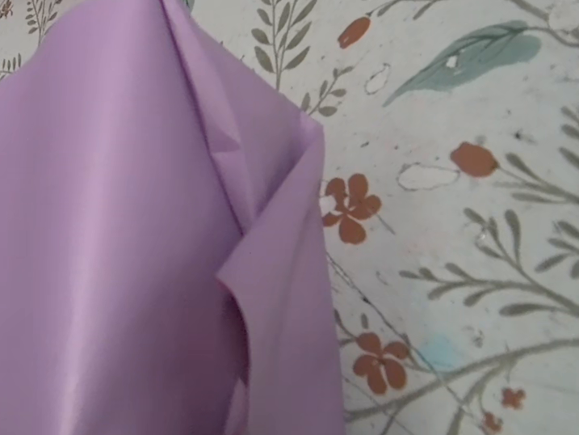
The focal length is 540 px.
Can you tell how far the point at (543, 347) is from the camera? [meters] 0.123m
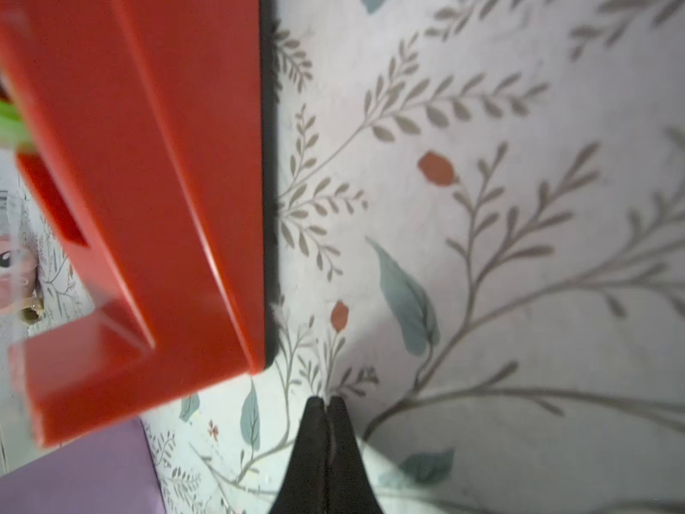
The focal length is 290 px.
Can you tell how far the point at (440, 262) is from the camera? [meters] 0.075m
